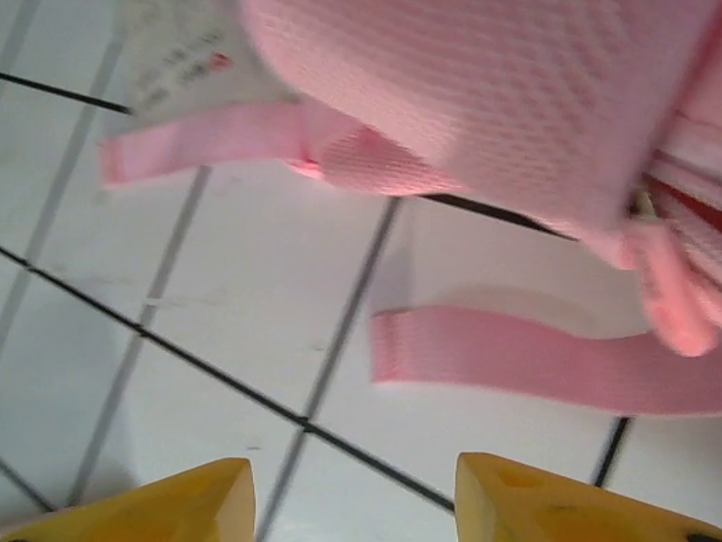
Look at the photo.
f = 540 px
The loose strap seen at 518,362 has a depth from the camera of 18.1 cm.
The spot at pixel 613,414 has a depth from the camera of 16.7 cm.
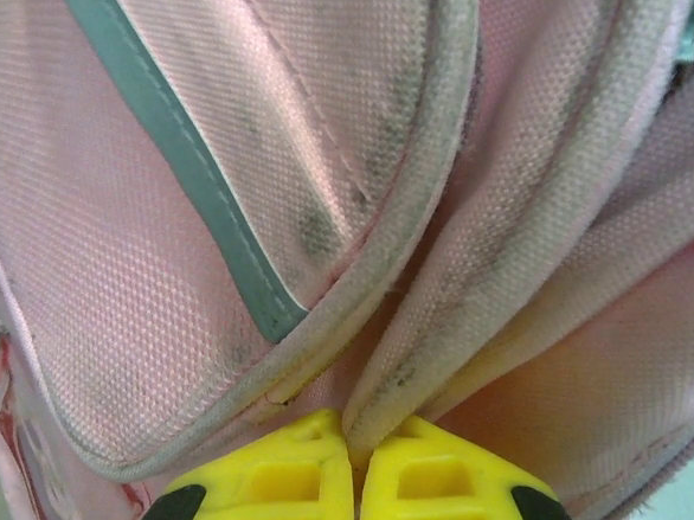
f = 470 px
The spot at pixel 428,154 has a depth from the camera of 7.3 cm.
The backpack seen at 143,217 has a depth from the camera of 9.8 cm.
